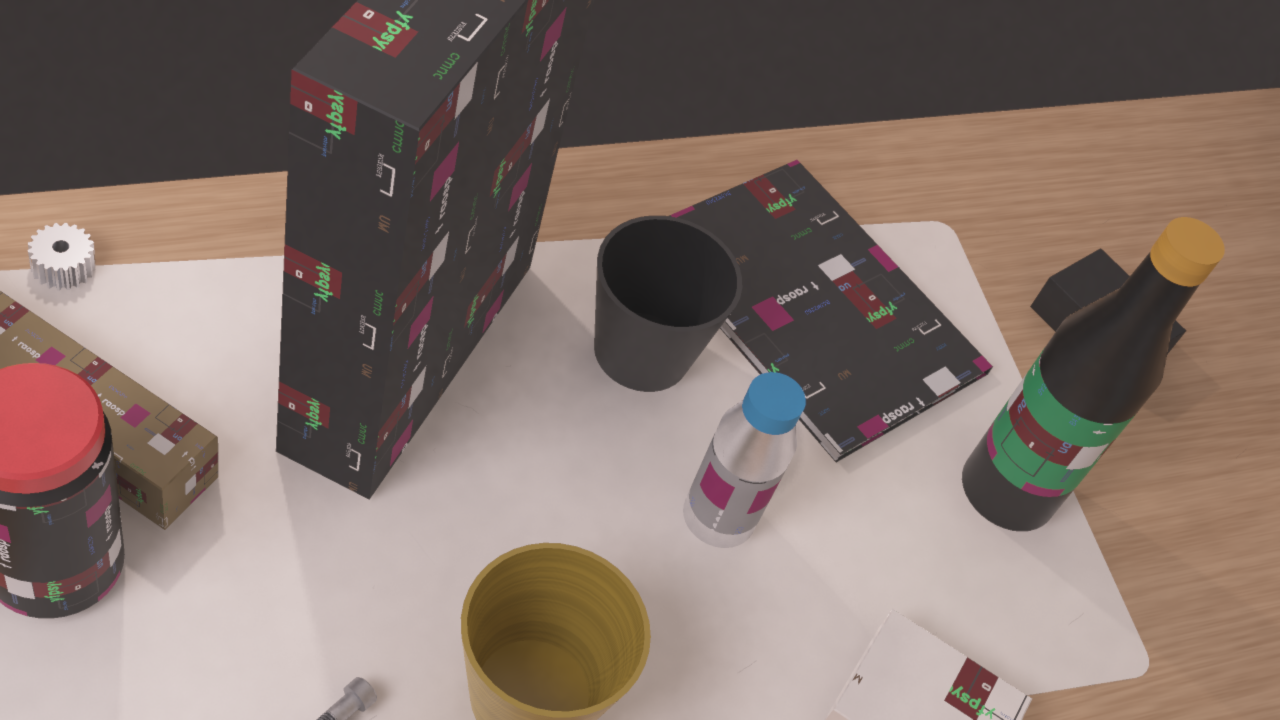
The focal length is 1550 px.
### From where this photo was taken, how far away is the box @ (410, 211) in cm? Roughly is fine. Reply in plain English.
That's 66 centimetres.

### How far off is the gear @ (61, 256) from whoever took this picture in cm? Roughly is fine. Reply in plain English.
87 centimetres from the camera.

### For the log: distance between the box @ (410, 211) and the cup @ (662, 291) in cm? Roughly is fine. Reply in plain English.
Somewhere around 30 centimetres.

### how far away is the point at (176, 87) from the gear @ (61, 256)
Answer in cm. Roughly is fine. Reply in plain English.
117 centimetres or so.

### camera to the point at (176, 87) distance pls
Answer in cm. Roughly is fine. Reply in plain English.
198 centimetres.

